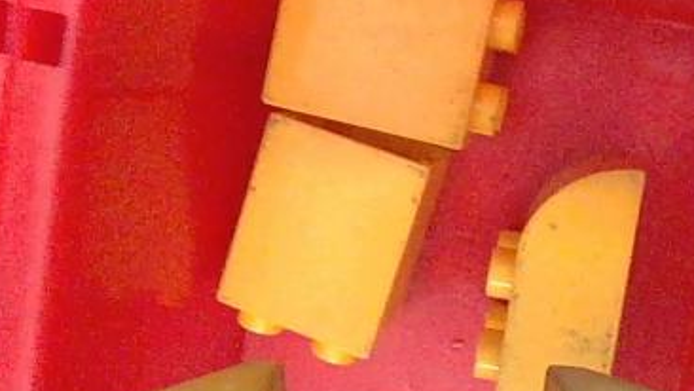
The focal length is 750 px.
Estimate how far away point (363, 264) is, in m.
0.135
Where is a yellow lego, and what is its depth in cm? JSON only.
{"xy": [328, 234], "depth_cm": 13.6}
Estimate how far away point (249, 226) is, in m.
0.139
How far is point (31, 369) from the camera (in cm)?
10.2
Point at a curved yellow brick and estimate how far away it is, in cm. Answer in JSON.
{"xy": [569, 259], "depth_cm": 12.9}
